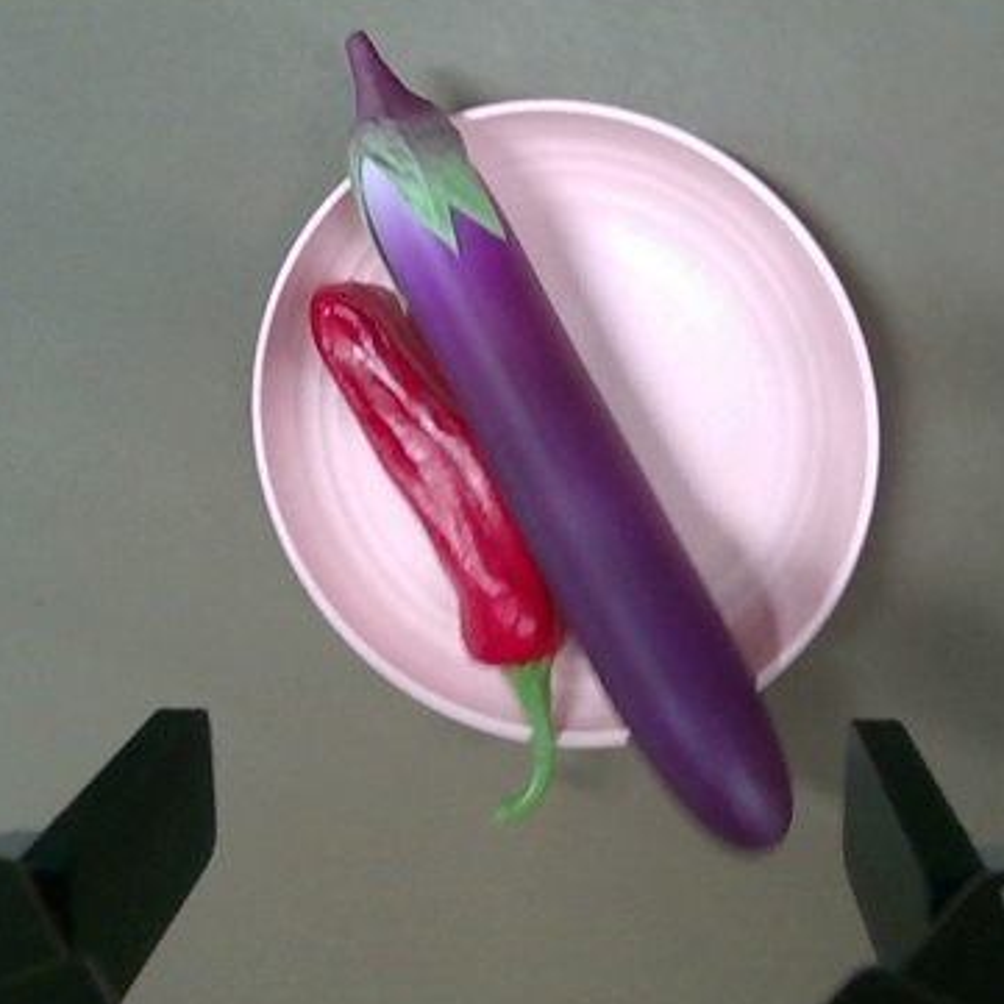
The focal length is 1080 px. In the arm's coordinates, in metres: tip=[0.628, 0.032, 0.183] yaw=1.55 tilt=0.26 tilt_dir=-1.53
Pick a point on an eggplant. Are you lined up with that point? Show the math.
Eggplant: at (560, 446)
Spot straight below the gripper: (714, 511)
Gap right in the image ≈ -0.034 m
Gap up in the image ≈ 0.029 m
Image right, in the arm's axes = (cos(yaw), sin(yaw)) = (cos(1.55), sin(1.55)) = (0.021, 1.000)
Image up, in the arm's axes = (-sin(yaw), cos(yaw)) = (-1.000, 0.021)
Move = gap right × image right + gap up × image up = -0.034 × (0.021, 1.000) + 0.029 × (-1.000, 0.021) = (-0.030, -0.033) m
New position = tip + move = (0.628, 0.032) + (-0.030, -0.033) = (0.598, -0.001) m
Length of the move = √((-0.030)² + (-0.033)²) = 0.045 m
Lined up (within 0.02 m)? 0.045 ≥ 0.02, so no
